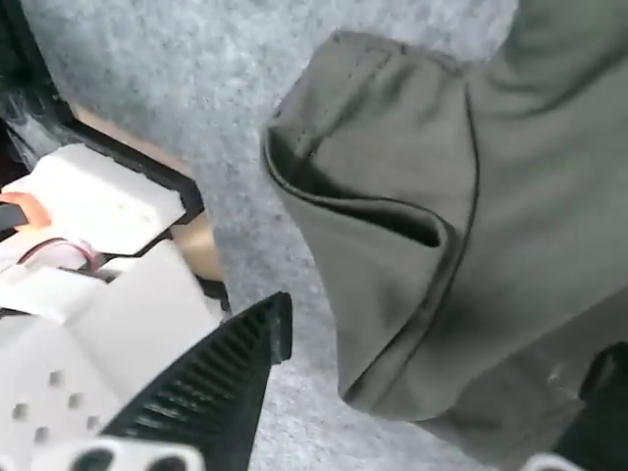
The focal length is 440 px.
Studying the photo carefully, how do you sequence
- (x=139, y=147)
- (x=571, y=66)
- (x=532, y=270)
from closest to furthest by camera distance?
1. (x=571, y=66)
2. (x=532, y=270)
3. (x=139, y=147)

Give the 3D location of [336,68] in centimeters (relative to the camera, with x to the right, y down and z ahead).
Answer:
(0.8, -5.0, 13.7)

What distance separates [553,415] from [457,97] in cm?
13.3

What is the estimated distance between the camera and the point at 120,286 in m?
0.18

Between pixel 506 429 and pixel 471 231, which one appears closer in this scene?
pixel 471 231

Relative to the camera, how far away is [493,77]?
0.406 feet

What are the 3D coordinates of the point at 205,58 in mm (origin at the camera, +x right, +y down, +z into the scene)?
(-35, -59, 153)

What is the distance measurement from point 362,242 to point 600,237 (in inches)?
2.84

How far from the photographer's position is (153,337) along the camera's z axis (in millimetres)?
181

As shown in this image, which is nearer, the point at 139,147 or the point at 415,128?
the point at 415,128

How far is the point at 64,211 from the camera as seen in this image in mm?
199

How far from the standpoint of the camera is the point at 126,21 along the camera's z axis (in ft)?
0.51

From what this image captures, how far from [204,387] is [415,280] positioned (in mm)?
90

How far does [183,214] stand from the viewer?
7.52 inches

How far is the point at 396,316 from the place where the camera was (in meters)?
0.17

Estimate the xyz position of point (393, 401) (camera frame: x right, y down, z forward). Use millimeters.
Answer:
(38, 76, 199)

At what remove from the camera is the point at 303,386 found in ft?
0.74

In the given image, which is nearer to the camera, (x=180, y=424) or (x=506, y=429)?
(x=180, y=424)

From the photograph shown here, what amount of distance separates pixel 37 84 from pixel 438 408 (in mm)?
218

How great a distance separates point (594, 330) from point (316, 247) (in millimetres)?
99

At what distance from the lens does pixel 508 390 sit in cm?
17.7

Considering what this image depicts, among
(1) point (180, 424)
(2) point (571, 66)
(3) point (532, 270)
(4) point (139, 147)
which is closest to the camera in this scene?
(1) point (180, 424)

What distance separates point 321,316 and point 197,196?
7.4 cm
